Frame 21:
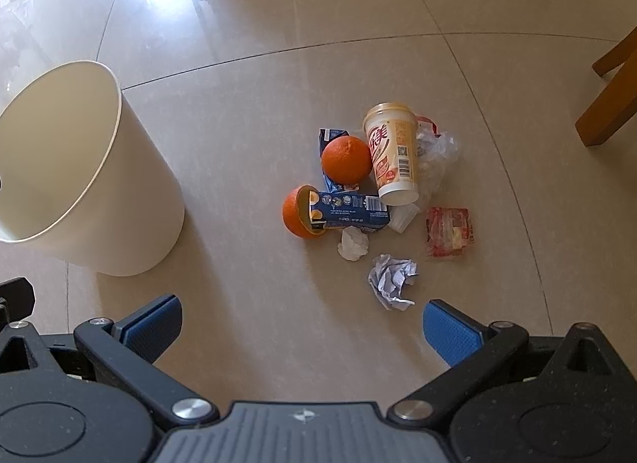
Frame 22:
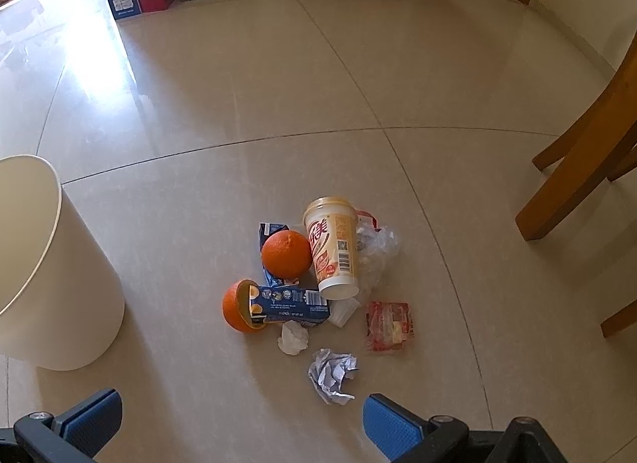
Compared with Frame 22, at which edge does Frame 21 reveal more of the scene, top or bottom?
Bottom.
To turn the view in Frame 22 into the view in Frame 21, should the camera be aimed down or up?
Down.
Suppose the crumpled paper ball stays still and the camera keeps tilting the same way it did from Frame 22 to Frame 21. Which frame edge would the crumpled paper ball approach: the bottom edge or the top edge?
The top edge.
